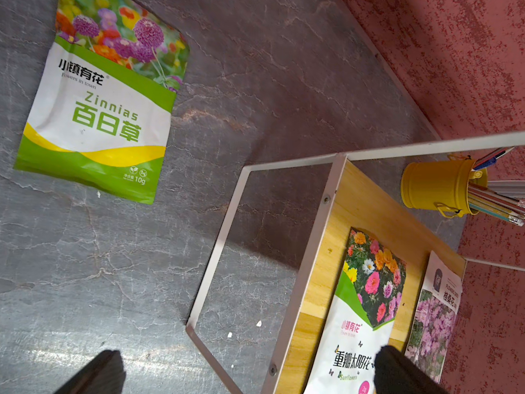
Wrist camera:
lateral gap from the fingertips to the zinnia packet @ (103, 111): 14 cm left.
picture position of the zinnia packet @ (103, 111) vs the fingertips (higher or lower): Higher.
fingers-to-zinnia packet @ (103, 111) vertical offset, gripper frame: 5 cm up.
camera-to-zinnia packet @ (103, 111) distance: 25 cm.
